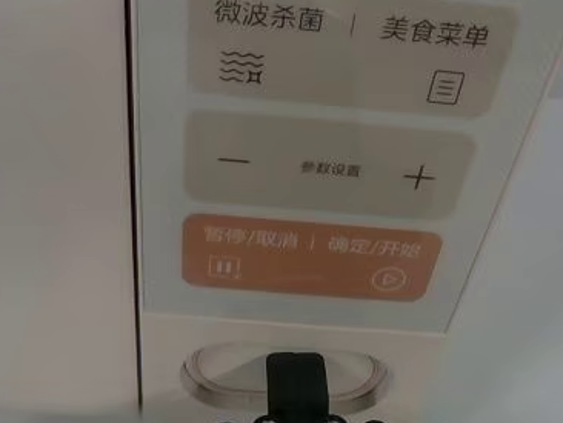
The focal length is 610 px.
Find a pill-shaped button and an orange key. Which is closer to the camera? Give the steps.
Pill-shaped button: pixel (222, 371), depth ≈ 16.4 cm
Orange key: pixel (313, 262), depth ≈ 13.9 cm
Depths: 13.9 < 16.4
Closer to the camera: orange key
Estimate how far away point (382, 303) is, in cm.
14.7
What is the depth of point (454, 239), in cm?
13.5
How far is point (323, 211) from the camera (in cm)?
13.0
